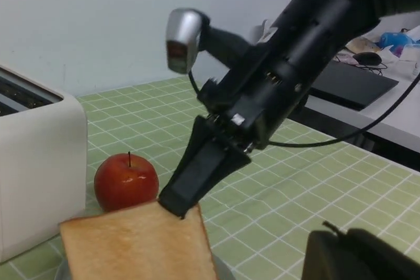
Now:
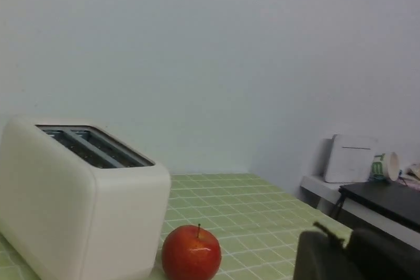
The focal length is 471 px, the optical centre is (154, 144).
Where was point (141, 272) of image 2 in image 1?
[74, 215]
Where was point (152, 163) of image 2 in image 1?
[61, 96]
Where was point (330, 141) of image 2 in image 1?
[261, 27]
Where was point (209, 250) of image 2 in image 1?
[144, 178]
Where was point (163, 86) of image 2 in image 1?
out of view
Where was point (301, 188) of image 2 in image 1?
hidden
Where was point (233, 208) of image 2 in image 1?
[169, 118]
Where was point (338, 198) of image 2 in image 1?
hidden
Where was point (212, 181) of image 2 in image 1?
[145, 92]
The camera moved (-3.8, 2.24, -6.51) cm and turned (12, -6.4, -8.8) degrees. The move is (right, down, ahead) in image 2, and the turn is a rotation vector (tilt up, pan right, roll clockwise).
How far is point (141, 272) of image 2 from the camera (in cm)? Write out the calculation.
In image 1: (74, 215)
Lens distortion: small
Without the rotation = (74, 215) rotated by (-12, 6.4, 8.8) degrees = (107, 309)
Shift in y = 309 - 272 = 37 px
Pixels from centre = 309 - 144 = 165 px
Depth = (focal length * move down - pixels from centre * move ahead) / shift = (471 * 2.24 - 165 * (-6.51)) / 37 = (1055.04 - (-1074.15)) / 37 = 2129.19 / 37 = 57.5 cm
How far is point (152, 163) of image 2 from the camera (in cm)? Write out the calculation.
In image 1: (61, 96)
Lens distortion: small
Without the rotation = (61, 96) rotated by (-12, 6.4, 8.8) degrees = (116, 185)
Shift in x = 116 - 152 = -36 px
Pixels from centre = 116 - 154 = -38 px
Depth = (focal length * move right - pixels from centre * move ahead) / shift = (471 * (-3.8) - (-38) * (-6.51)) / (-36) = (-1789.8 - 247.38) / (-36) = -2037.18 / (-36) = 56.6 cm
